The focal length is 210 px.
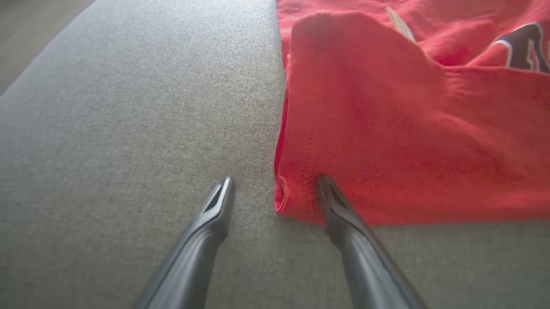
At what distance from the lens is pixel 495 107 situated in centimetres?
9.6

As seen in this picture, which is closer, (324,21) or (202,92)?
(324,21)

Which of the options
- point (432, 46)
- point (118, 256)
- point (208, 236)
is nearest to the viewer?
point (208, 236)

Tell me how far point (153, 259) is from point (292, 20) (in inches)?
6.57

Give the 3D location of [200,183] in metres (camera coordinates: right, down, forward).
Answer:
(-0.036, 0.017, 0.103)

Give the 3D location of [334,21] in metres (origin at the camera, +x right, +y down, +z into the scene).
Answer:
(0.027, -0.055, 0.090)

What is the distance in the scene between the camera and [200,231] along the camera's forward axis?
71 mm

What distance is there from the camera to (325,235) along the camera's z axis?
92 mm

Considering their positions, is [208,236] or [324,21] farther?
[324,21]

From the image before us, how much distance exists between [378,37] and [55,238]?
17.8 centimetres

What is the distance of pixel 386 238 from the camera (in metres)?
0.09

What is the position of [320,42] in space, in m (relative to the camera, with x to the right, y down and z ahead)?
(0.021, -0.048, 0.094)

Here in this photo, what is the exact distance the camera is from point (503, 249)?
0.09 metres

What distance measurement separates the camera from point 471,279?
0.279ft

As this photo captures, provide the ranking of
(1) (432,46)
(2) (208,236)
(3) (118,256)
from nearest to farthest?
(2) (208,236), (3) (118,256), (1) (432,46)

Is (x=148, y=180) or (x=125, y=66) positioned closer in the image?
(x=148, y=180)

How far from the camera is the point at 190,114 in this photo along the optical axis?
0.12 meters

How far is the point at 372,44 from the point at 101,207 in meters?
0.15

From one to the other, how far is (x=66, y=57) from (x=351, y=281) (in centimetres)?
24.1

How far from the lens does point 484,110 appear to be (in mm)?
97

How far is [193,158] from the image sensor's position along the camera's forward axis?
108 millimetres

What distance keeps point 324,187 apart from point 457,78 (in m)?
0.09
